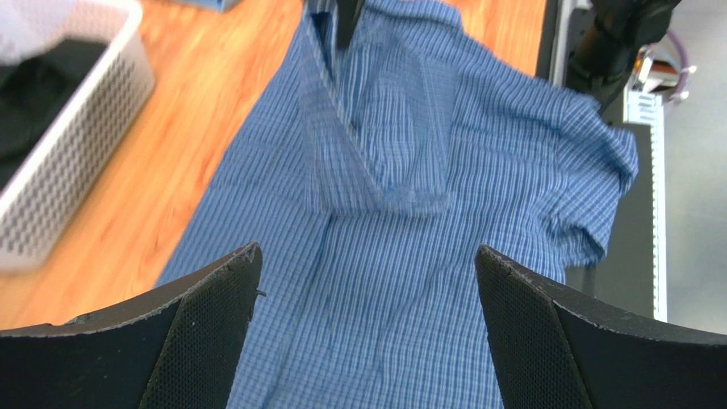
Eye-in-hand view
How far away from the viewer does the check cloth located at column 375, row 255 sit, in m?
0.395
Where along the depth axis is the spot at column 409, row 203, counting from the camera, in m?
0.416
How far apart are the check cloth located at column 375, row 255 and the spot at column 19, row 160 in real space, point to point, in m?
0.422
depth of the spot at column 656, row 34
Give it in m.
0.380
Range to the spot at column 564, row 209, in m?
0.370
How long would a straight line from the spot at column 409, row 203 to the spot at column 230, row 131 be, in m?
0.244
